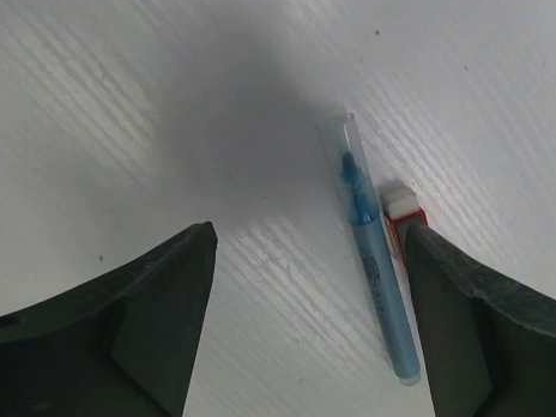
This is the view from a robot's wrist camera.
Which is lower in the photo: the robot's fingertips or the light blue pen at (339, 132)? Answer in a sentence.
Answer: The robot's fingertips are lower in the photo.
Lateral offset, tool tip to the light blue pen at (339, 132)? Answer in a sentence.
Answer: It's 1.0 cm to the right.
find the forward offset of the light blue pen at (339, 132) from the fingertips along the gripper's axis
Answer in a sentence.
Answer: It's 3.6 cm.
